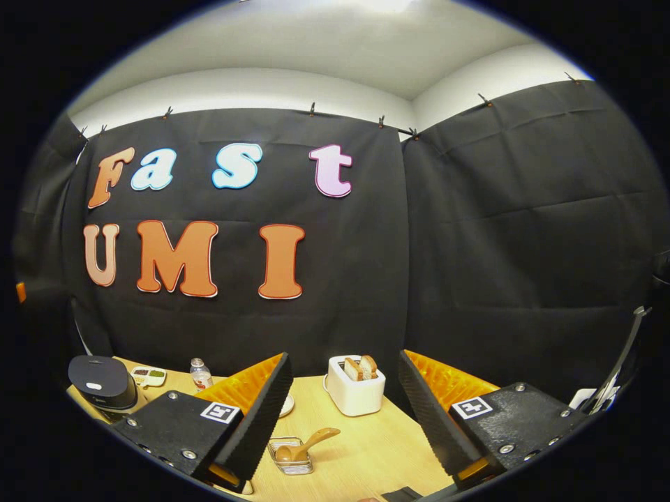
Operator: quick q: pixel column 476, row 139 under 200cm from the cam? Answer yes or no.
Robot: Yes
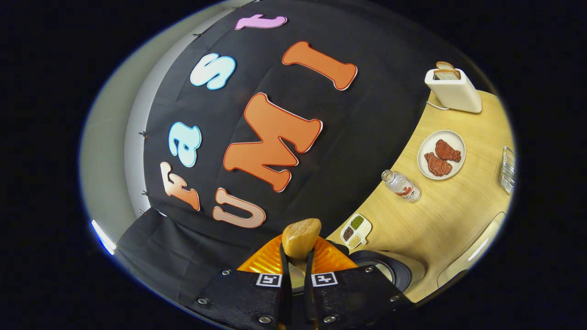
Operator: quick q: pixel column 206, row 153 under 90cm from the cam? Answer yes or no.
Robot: Yes
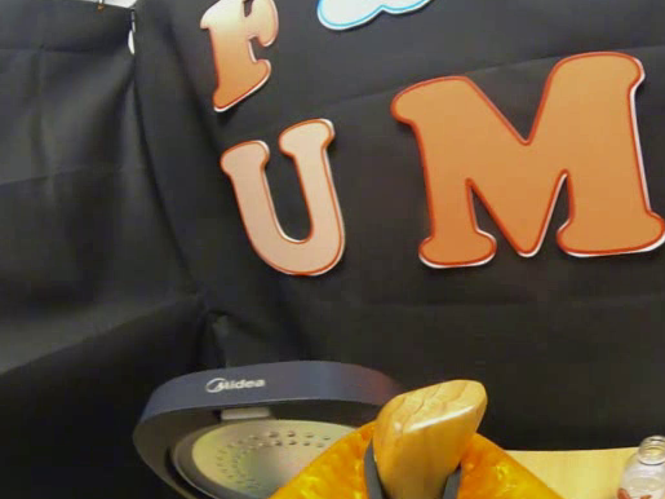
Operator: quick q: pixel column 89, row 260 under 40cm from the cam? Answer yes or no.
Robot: No
